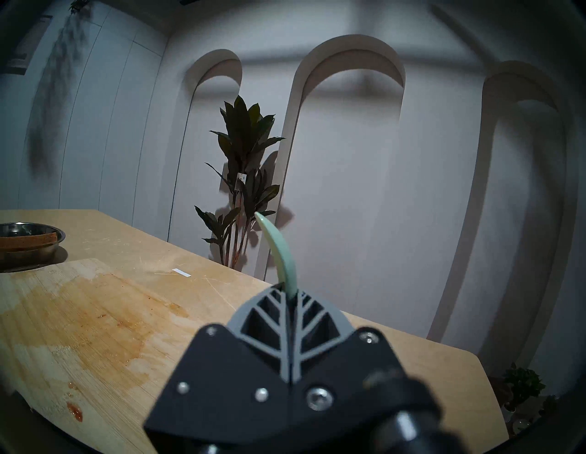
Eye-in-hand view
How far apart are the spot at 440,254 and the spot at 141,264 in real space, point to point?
1.47 meters

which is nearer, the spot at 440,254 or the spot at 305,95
the spot at 440,254

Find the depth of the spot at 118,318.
0.22 meters

